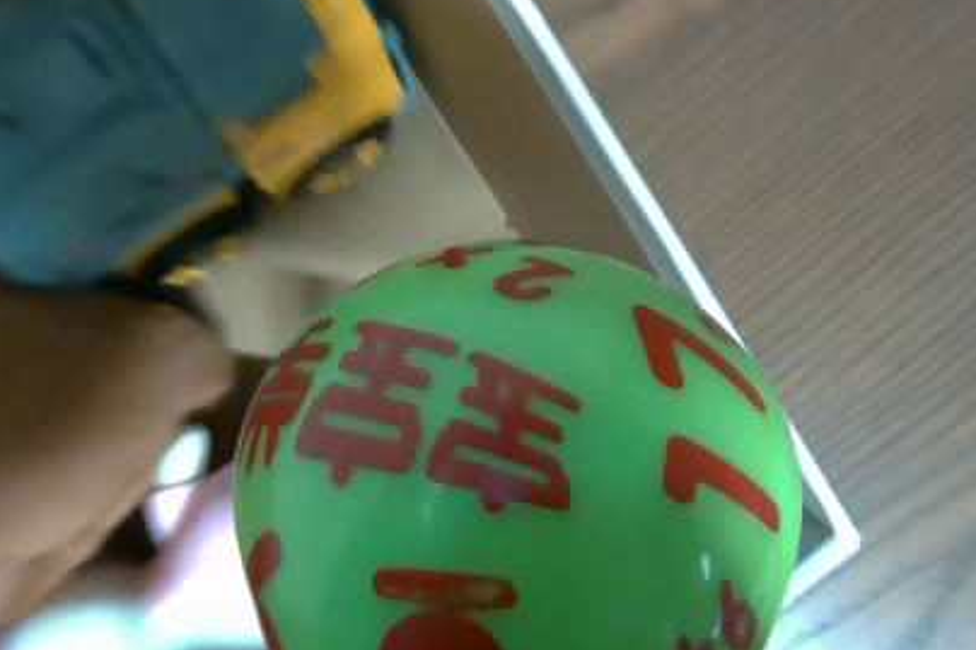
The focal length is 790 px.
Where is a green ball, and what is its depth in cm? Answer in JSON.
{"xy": [518, 469], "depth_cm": 6.0}
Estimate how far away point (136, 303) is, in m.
0.171
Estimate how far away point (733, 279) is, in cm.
23.9
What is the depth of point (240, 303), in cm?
21.3
